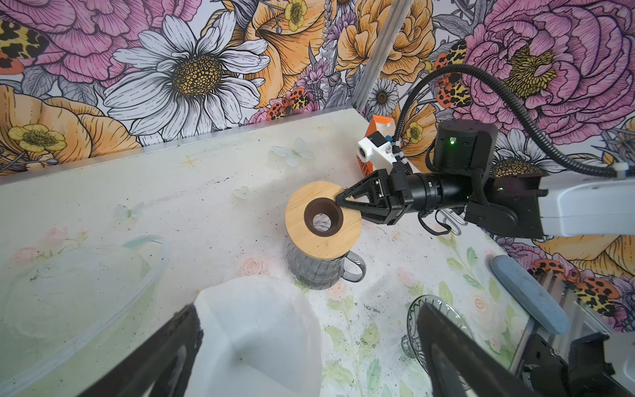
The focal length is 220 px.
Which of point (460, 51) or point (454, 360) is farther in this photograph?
point (460, 51)

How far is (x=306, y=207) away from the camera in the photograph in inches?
13.81

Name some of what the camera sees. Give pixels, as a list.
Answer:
- ribbed glass jug (319, 275)

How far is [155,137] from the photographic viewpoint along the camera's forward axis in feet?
1.67

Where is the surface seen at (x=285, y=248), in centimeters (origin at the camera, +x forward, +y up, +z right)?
(43.0, -10.4, -4.7)

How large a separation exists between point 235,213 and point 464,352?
0.43 metres

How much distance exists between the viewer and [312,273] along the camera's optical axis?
366 millimetres

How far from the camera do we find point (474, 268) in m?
0.52

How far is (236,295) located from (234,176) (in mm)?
349

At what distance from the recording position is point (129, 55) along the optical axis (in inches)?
15.18

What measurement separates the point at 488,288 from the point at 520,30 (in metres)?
0.54

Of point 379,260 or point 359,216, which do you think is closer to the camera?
point 359,216

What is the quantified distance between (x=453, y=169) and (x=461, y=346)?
0.31 meters

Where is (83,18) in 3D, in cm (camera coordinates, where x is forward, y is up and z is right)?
(32.6, 23.6, -33.3)

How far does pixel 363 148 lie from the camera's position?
1.269ft

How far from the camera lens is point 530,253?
0.60 meters

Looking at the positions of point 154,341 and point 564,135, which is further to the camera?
point 564,135

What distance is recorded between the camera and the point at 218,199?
455 mm
